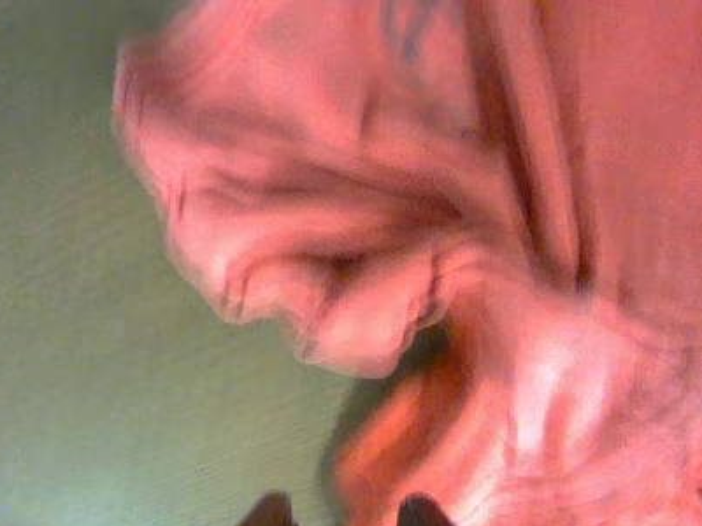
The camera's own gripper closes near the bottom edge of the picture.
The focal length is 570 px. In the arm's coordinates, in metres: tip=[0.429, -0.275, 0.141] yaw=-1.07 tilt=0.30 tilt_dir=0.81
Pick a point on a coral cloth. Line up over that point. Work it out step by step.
Coral cloth: at (543, 174)
Going straight down, the gripper lands at: (375, 368)
Error right in the picture: about 0.057 m
Error up in the picture: about 0.069 m
Picture right, in the arm's axes = (cos(yaw), sin(yaw)) = (cos(-1.07), sin(-1.07)) = (0.480, -0.877)
Picture up, in the arm's axes = (-sin(yaw), cos(yaw)) = (0.877, 0.480)
Move = error right * picture right + error up * picture up = 0.057 * (0.480, -0.877) + 0.069 * (0.877, 0.480) = (0.088, -0.017) m
Target = tip + move = (0.429, -0.275) + (0.088, -0.017) = (0.517, -0.292) m
Length of the move = sqrt(0.088^2 + (-0.017)^2) = 0.090 m
Lined up already (within 0.02 m)? 0.090 >= 0.02, so no
